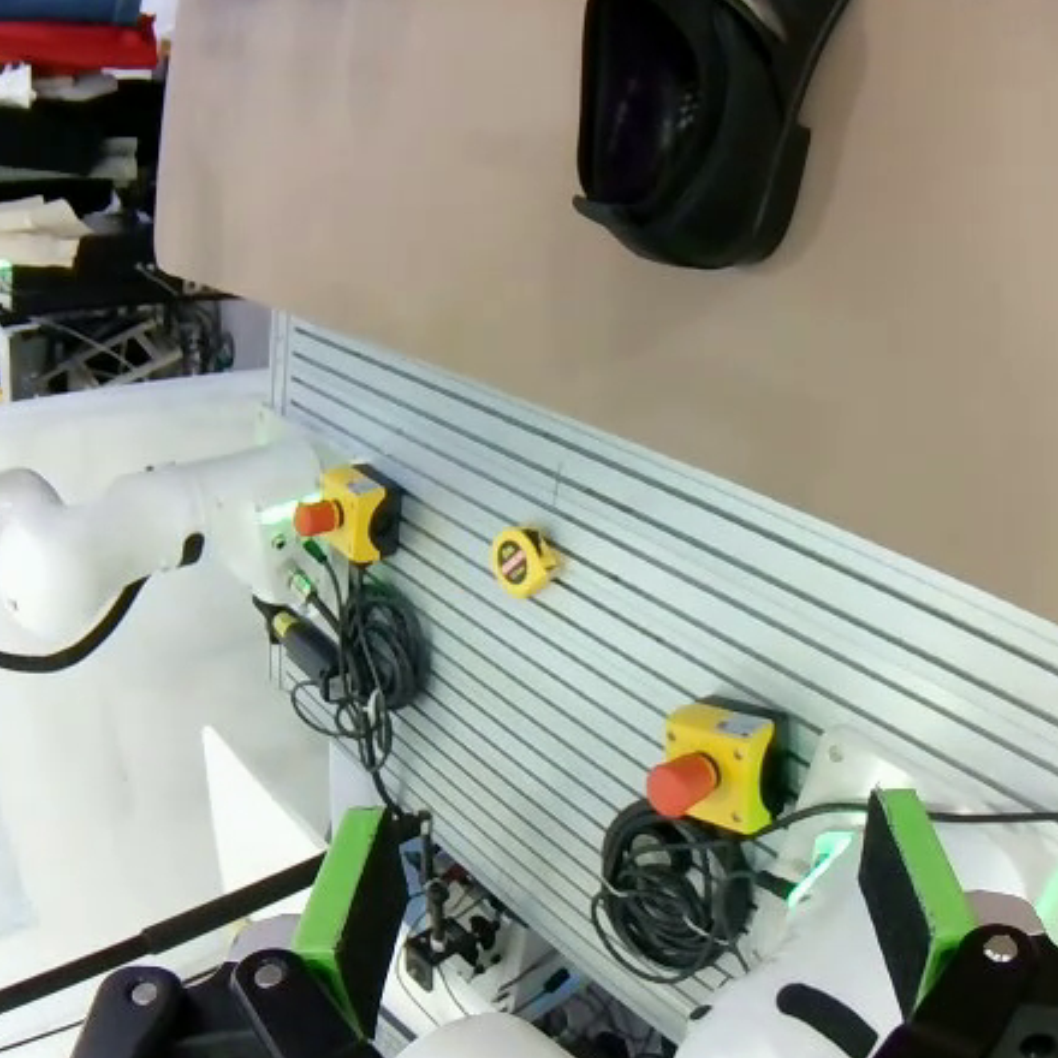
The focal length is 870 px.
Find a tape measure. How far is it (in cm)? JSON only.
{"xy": [525, 563], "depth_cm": 75.5}
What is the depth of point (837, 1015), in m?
0.39
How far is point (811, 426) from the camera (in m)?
0.41
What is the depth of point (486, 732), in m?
0.89
